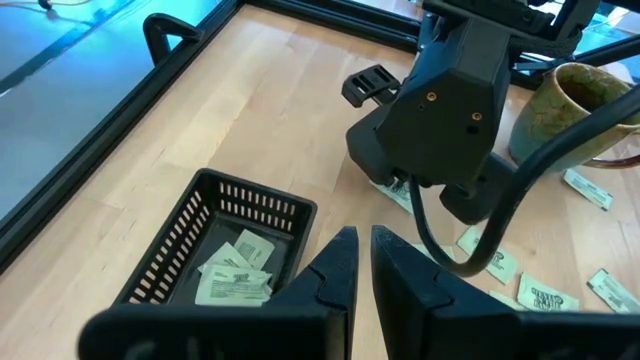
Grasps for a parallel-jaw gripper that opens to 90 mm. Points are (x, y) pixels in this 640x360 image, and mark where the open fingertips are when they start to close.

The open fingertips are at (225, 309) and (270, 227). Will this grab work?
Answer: No

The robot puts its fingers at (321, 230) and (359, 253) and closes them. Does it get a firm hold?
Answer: No

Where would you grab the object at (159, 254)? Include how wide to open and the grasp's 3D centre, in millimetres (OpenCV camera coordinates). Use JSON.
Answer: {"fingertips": [[224, 231], [277, 302]], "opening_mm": 85, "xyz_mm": [-67, 75, 297]}

